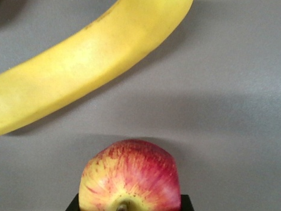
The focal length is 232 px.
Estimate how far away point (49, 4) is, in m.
0.18
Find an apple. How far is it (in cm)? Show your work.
Position in the image: (129, 198)
Edge pixels: (79, 198), (180, 198)
Apparent size = 180 - 79 = 101 px
True size: about 6.1 cm
Distance = focal length * true size / apparent size = 232 * 6.1 / 101 = 14.0 cm
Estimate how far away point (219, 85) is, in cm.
19.0
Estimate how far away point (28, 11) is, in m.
0.18
